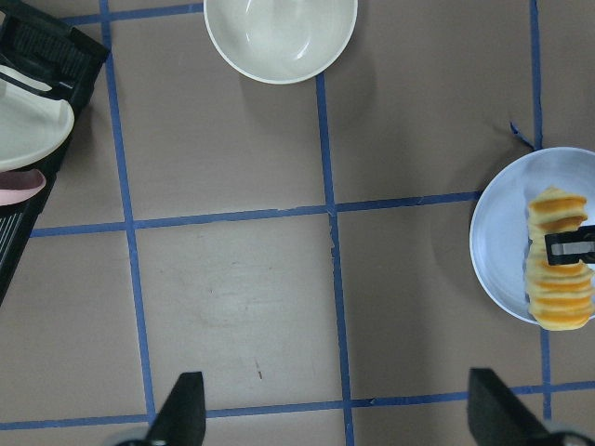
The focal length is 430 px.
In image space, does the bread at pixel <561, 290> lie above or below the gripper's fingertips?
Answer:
above
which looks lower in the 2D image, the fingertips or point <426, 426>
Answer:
point <426, 426>
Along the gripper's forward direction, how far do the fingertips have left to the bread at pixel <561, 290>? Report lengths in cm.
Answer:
29.8
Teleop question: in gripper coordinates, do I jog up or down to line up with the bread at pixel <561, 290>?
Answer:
down
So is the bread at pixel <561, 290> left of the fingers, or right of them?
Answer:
right
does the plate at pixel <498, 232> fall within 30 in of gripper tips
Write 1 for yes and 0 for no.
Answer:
1
